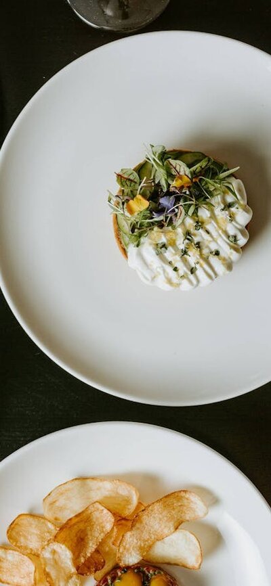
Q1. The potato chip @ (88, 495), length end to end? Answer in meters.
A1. approx. 0.067 m

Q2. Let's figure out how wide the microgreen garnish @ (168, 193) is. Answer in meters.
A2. approx. 0.087 m

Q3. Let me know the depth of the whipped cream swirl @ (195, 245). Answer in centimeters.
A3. approx. 67.4 cm

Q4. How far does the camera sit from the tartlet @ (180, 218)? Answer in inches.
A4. approx. 26.1 in

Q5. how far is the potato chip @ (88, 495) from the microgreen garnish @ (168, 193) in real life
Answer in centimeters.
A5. approx. 22.2 cm

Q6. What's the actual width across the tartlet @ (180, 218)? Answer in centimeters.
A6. approx. 9.3 cm

